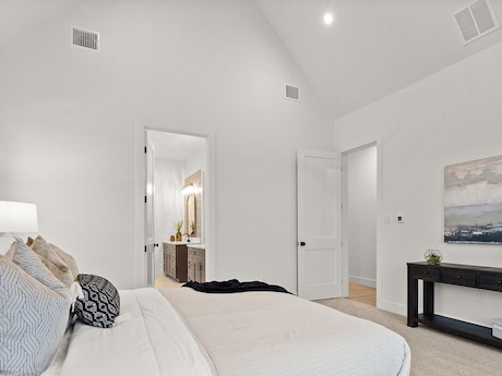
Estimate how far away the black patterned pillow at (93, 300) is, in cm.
159.5
